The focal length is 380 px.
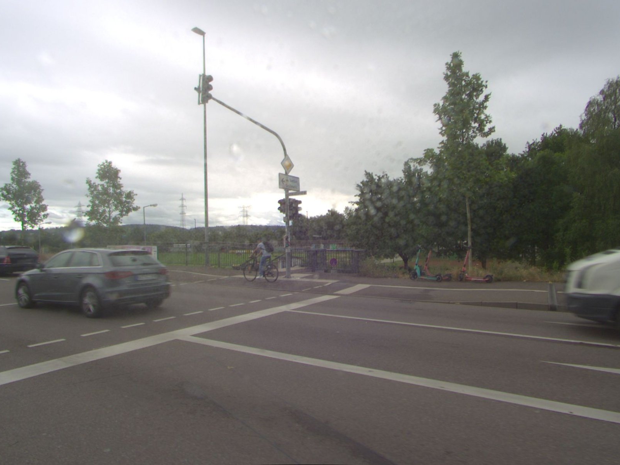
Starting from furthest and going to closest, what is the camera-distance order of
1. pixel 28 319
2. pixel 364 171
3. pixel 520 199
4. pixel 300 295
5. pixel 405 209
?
pixel 405 209 → pixel 364 171 → pixel 520 199 → pixel 300 295 → pixel 28 319

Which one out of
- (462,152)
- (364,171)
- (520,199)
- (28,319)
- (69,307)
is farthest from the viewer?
(364,171)

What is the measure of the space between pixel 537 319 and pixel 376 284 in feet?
19.7

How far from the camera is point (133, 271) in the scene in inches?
301

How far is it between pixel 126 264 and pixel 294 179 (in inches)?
376

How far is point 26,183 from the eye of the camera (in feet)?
102

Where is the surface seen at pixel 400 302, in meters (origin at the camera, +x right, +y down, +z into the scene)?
(2.37, 1.78, 10.00)

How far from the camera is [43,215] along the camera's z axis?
3252cm

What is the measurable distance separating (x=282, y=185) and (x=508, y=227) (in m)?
29.5

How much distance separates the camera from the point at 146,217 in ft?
103

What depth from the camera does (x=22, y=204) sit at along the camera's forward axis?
31.0 meters

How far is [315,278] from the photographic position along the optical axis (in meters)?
15.4

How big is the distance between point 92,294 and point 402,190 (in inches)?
1625

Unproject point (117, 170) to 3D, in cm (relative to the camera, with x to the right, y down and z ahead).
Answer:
(-1344, -414, 2636)

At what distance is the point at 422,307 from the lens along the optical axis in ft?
30.4

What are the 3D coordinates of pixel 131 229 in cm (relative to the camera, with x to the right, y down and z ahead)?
(-1250, -17, 2643)

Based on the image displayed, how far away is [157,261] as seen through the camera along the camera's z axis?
910cm

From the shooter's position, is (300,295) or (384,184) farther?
(384,184)

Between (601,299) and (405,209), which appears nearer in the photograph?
(601,299)

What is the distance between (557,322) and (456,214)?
3207 centimetres

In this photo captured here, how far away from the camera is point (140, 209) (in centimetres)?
2757

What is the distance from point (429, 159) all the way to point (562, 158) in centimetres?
3622

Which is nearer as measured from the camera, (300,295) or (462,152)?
(300,295)
